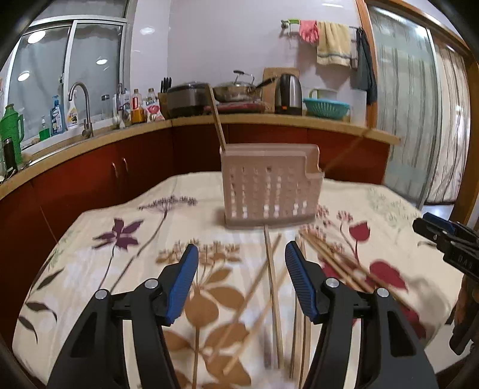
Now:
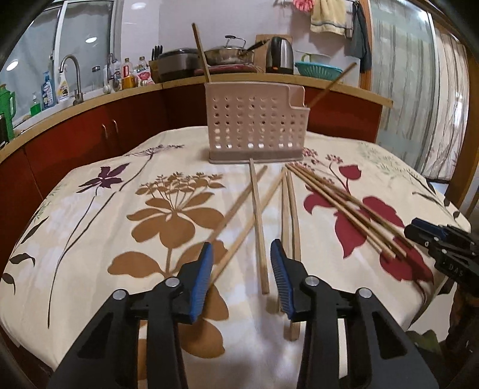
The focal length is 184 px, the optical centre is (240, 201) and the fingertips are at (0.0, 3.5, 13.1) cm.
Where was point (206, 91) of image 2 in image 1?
[222, 159]
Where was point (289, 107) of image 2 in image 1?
[305, 175]
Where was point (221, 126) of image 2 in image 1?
[238, 195]
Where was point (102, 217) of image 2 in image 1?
[123, 285]
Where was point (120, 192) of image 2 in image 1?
[139, 259]
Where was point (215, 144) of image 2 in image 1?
[231, 213]
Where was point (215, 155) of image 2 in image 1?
[231, 223]
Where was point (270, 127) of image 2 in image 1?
[285, 195]
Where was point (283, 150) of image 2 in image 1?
[297, 216]
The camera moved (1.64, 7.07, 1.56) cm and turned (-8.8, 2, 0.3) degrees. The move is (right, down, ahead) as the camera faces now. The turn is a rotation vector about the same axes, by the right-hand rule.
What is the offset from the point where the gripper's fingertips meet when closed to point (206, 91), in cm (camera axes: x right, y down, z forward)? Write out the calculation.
Same point in image 1: (222, 159)
Lens distortion: too large to triangulate
Depth ≈ 25.1 cm
Right of the camera ≈ -5.4 cm
Down from the camera ≈ -17.5 cm
Offset = (right, down, depth) - fingertips = (-5.4, -17.5, 25.1) - (0.0, 3.5, 13.1) = (-5.4, -21.0, 12.0) cm
Between the fingers? no
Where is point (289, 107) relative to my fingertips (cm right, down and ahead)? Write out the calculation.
Same point in image 1: (305, 175)
Lens distortion: too large to triangulate
Depth ≈ 27.4 cm
Right of the camera ≈ 8.4 cm
Down from the camera ≈ -16.0 cm
Offset = (right, down, depth) - fingertips = (8.4, -16.0, 27.4) - (0.0, 3.5, 13.1) = (8.4, -19.5, 14.3) cm
Between the fingers? no
